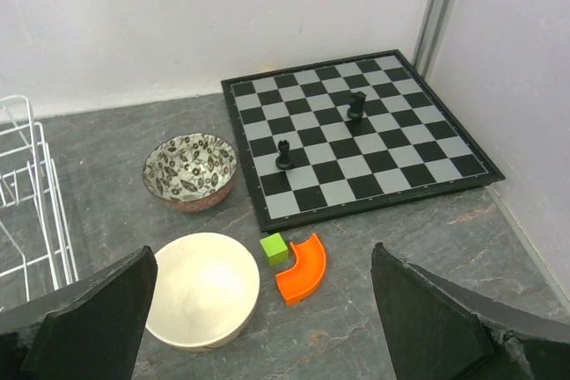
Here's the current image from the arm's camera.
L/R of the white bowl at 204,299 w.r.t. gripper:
Left.
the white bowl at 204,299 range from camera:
405mm.
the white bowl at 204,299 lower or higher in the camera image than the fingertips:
Lower.
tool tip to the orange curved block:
267mm.
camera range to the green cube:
425mm.
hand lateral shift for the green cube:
8mm right.
